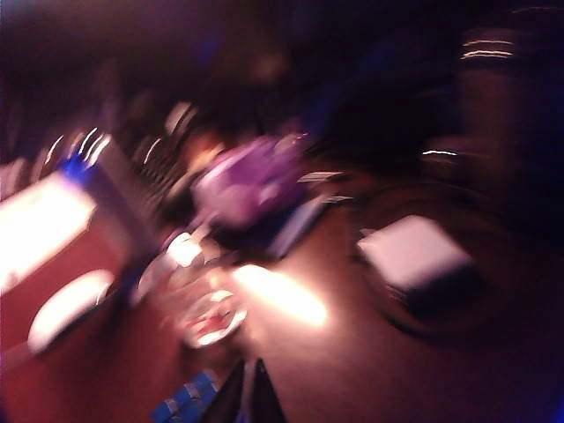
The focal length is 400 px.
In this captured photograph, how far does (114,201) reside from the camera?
53.8 centimetres

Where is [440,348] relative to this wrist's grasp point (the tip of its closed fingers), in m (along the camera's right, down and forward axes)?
(0.149, 0.089, 0.272)

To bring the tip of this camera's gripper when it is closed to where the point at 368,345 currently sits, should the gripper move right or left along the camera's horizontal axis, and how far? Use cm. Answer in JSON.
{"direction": "right", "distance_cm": 8.8}

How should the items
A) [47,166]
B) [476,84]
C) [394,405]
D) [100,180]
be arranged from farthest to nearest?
[47,166] > [100,180] > [476,84] > [394,405]

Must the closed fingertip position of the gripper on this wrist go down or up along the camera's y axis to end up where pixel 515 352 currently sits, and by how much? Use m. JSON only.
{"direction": "down", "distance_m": 0.085}

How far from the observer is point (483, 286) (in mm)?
404

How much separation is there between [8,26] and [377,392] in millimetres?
1237

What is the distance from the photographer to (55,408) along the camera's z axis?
43.7 centimetres

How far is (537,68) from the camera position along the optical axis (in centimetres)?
34.8

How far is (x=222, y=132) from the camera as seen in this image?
891 mm

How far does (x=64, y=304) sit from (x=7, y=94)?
87.9 cm

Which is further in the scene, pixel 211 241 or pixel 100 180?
pixel 211 241

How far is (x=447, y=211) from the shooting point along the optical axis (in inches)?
19.82

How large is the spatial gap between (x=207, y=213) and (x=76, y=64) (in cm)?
78.7

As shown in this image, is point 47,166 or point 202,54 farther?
point 47,166

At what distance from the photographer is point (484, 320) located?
37.6 centimetres

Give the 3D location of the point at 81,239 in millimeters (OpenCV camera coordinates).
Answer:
(-366, 52, 718)

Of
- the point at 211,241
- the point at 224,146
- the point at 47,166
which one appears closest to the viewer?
the point at 211,241

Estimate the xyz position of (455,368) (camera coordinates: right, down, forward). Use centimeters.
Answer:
(14.6, 13.8, 35.0)

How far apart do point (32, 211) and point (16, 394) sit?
1.606 feet

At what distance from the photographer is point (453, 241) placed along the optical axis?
0.462 meters

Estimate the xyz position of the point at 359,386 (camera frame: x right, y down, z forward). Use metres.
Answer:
(0.065, 0.159, 0.362)

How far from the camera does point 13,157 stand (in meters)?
1.102

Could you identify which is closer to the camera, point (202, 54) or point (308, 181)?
point (308, 181)

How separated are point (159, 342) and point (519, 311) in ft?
1.259

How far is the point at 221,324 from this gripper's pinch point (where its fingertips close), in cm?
37.7

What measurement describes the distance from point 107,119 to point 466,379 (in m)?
1.032
